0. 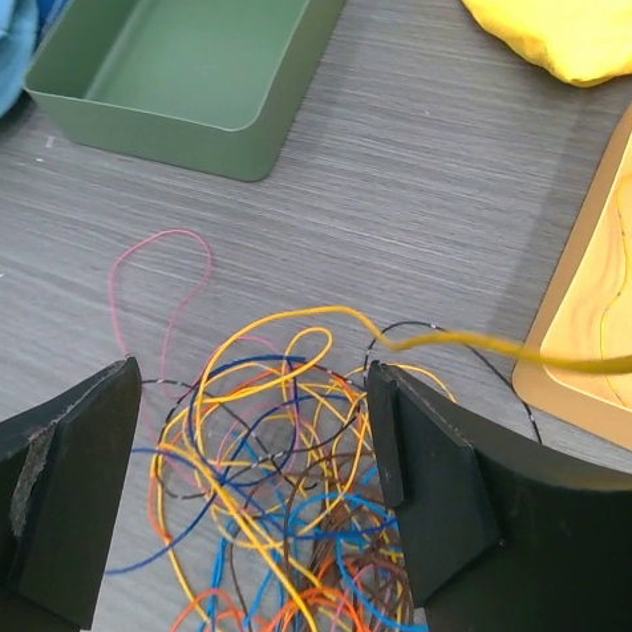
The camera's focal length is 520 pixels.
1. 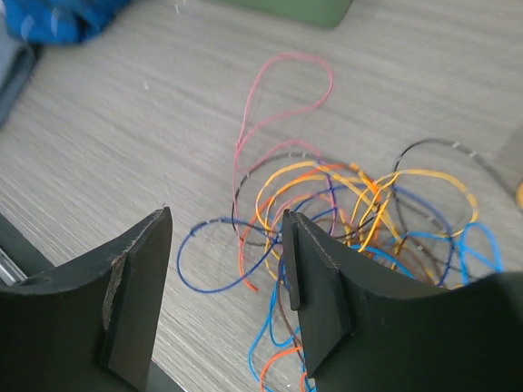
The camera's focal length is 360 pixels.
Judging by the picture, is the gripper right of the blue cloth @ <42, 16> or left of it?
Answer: Right
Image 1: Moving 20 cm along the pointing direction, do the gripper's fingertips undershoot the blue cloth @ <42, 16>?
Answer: Yes
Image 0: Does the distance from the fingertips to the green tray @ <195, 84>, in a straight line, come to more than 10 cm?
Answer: Yes
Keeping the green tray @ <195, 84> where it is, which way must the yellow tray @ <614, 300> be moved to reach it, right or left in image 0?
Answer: Left
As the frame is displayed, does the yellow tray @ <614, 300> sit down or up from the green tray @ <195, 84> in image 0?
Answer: Down
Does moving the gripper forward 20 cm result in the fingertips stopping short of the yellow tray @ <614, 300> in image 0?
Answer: No
